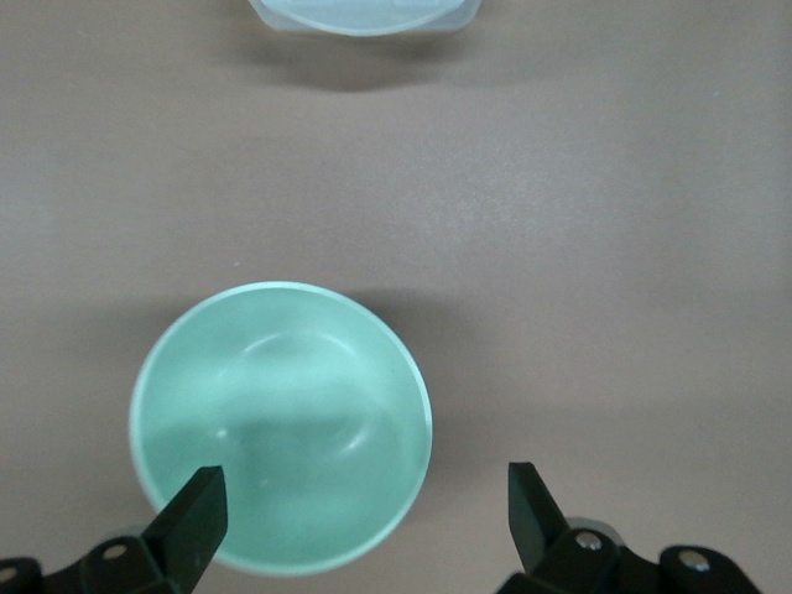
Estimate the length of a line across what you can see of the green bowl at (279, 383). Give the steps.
Physical span ≈ 13.7 cm
Edges: (166, 330), (399, 521)
Span in the image = √((399 - 166)² + (521 - 330)²) = 301 px
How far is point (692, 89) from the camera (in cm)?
25.0
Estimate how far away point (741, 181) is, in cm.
25.3
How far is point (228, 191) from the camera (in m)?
0.26
